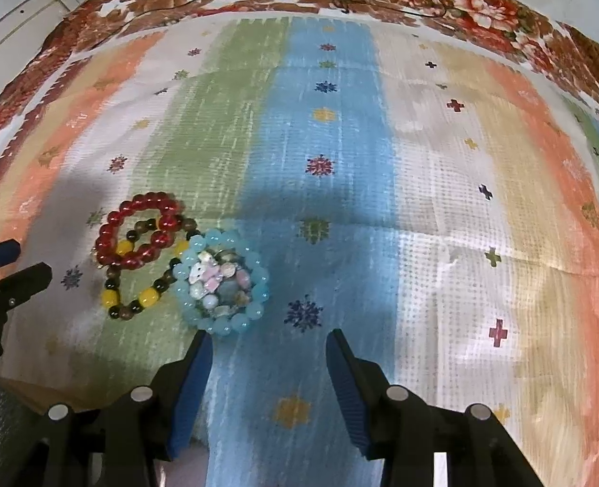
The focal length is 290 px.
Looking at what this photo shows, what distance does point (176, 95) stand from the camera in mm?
287

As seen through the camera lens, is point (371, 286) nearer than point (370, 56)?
Yes

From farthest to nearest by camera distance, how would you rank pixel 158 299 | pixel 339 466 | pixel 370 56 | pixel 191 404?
pixel 370 56
pixel 158 299
pixel 339 466
pixel 191 404

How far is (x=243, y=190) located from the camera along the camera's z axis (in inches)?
8.63

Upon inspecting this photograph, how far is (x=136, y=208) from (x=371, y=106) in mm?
235

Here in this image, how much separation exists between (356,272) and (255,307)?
0.225ft

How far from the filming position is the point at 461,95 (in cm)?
28.2

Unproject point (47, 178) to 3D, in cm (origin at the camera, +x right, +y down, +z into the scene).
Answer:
(-28.7, -8.3, 24.0)

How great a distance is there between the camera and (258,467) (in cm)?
13.2

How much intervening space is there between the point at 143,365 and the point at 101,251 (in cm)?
9.6

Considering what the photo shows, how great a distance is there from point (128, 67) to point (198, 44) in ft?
0.38

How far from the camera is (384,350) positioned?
0.542 ft

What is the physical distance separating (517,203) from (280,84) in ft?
0.86

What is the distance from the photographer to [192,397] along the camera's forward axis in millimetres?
81

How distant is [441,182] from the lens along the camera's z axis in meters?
0.22

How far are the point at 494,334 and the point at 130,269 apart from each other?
0.877 feet

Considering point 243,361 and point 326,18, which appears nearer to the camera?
point 243,361

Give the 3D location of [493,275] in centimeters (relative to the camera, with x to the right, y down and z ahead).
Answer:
(14.7, 2.1, 18.6)

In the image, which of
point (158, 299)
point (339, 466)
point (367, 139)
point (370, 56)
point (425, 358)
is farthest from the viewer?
point (370, 56)

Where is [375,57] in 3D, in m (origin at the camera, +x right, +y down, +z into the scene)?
(0.104, -0.243, 0.319)

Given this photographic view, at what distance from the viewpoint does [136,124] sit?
0.873ft

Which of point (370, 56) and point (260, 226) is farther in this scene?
point (370, 56)

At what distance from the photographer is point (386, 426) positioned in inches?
2.64
